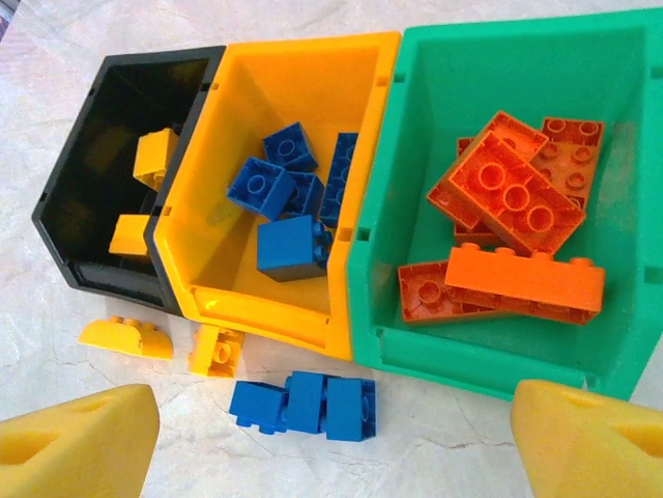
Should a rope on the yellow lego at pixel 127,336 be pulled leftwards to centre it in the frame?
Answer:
no
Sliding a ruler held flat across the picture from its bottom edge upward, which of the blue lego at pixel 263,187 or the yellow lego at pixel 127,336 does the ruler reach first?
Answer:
the yellow lego
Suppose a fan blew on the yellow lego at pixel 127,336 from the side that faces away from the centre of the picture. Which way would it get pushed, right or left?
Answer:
right
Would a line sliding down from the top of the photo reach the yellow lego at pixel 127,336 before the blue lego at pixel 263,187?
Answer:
no
